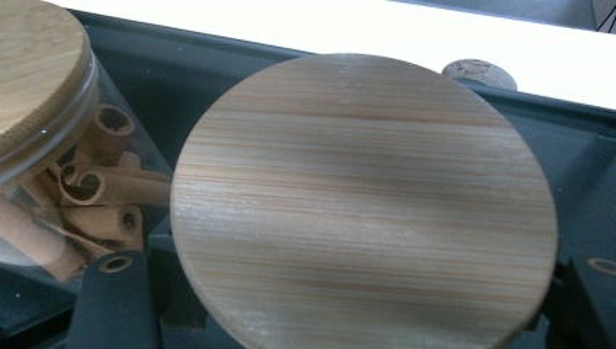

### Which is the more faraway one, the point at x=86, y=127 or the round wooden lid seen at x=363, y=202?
the point at x=86, y=127

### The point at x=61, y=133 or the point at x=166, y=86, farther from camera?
the point at x=166, y=86

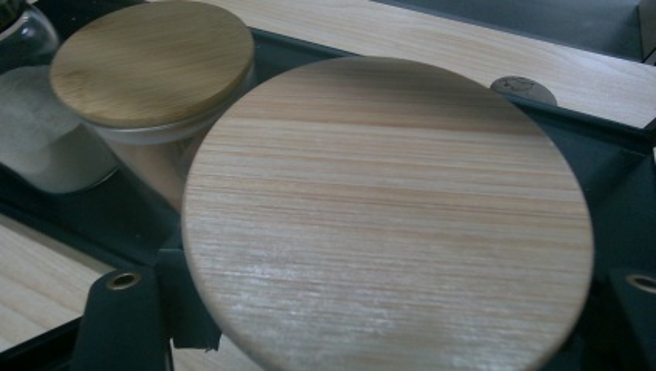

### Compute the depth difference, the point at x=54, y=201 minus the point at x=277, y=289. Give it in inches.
5.3 inches

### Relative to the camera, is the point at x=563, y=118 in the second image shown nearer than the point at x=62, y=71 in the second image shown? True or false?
false

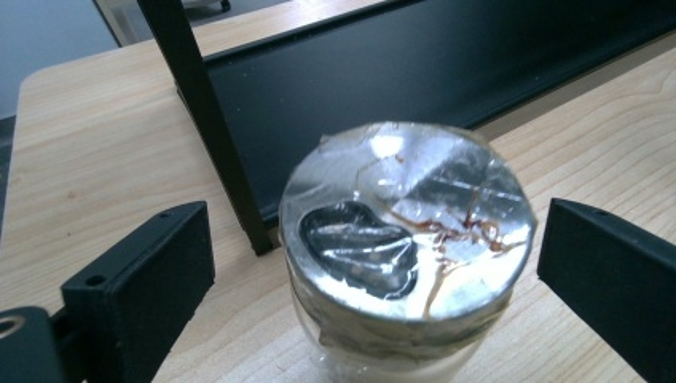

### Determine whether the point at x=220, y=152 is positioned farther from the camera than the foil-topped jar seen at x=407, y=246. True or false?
true

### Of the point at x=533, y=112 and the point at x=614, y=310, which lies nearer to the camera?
the point at x=614, y=310

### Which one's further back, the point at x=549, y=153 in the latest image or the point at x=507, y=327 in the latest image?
the point at x=549, y=153 in the latest image

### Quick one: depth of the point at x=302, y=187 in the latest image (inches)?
3.2 inches

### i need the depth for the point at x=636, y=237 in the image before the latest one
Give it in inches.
7.0 inches

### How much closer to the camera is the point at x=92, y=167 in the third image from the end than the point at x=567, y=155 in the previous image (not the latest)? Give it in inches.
4.5 inches

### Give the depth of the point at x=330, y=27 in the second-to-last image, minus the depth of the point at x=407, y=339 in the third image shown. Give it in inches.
9.4 inches

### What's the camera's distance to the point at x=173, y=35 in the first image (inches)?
8.8 inches

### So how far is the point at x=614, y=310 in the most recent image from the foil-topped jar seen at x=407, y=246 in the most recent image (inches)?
1.8 inches

